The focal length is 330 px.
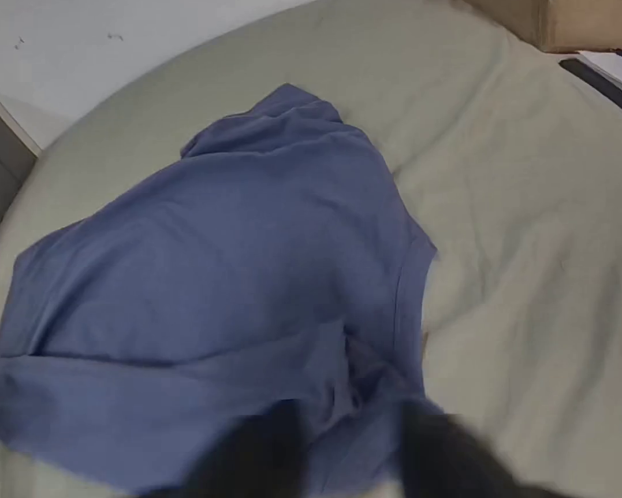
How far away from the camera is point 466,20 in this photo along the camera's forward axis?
43.7cm

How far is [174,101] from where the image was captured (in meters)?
0.567

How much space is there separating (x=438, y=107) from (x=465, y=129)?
0.160 feet

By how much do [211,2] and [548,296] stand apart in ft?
3.370

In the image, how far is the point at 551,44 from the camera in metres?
0.326

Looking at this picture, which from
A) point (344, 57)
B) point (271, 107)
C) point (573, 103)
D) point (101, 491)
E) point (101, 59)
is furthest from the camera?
point (101, 59)

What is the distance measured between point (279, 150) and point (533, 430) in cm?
31.0

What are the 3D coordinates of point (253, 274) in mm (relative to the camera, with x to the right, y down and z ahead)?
(-46, 20, 259)

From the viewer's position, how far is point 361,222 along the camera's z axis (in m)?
0.249

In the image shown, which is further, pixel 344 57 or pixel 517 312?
pixel 344 57

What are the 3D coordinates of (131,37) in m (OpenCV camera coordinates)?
(-0.563, -0.647, 0.785)

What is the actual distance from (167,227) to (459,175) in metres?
0.280

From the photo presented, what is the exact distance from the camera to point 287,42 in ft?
1.841

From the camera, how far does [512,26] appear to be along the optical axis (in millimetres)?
389

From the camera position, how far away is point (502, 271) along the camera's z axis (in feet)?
0.643

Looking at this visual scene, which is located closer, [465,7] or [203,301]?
[203,301]

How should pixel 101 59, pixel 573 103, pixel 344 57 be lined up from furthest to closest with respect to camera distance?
1. pixel 101 59
2. pixel 344 57
3. pixel 573 103

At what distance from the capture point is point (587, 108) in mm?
251

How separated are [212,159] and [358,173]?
15.6cm

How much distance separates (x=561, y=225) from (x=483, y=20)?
18.00 inches

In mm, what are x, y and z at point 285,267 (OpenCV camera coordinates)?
(-20, 14, 251)

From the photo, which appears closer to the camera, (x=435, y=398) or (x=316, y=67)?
(x=435, y=398)

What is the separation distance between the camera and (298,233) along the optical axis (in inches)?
10.40
